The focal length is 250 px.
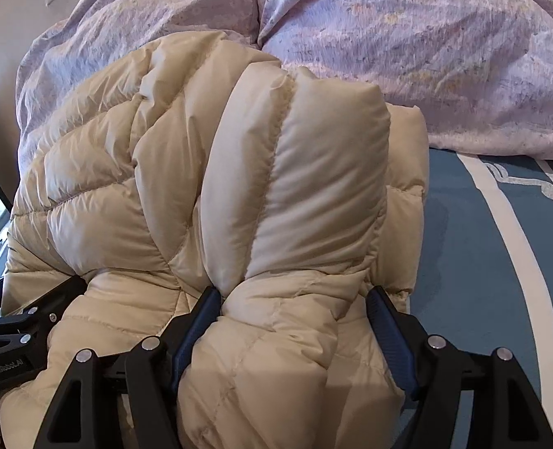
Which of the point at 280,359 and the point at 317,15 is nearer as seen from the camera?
the point at 280,359

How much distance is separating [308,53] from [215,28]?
12.4 cm

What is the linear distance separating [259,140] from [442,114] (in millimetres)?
222

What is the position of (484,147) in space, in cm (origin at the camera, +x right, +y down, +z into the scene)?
(21.4, -8.2, 19.0)

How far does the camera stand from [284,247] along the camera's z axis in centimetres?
8.4

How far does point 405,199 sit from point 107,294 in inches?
5.90

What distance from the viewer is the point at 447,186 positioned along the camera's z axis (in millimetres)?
179

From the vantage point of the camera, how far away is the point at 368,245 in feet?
0.279

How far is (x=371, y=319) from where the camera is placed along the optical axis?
3.67 inches

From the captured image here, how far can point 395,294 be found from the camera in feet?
0.335

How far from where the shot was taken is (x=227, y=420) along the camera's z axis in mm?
52

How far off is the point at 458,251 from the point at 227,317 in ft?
0.487

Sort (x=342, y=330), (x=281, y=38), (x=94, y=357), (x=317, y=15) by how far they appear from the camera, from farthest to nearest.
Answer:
(x=281, y=38), (x=317, y=15), (x=342, y=330), (x=94, y=357)

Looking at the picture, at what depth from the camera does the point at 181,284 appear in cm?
11.3

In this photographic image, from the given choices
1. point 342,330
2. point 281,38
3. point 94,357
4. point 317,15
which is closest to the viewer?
point 94,357

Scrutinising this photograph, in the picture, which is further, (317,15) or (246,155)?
(317,15)

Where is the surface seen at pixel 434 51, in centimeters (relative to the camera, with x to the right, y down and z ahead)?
(13.9, -16.0, 15.7)

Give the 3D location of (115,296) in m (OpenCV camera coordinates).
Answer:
(-0.082, 0.035, 0.105)

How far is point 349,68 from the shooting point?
0.207 metres

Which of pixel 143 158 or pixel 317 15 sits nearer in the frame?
pixel 143 158

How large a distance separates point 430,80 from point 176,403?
0.282m

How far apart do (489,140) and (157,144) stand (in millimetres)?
289

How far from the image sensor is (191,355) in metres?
0.072
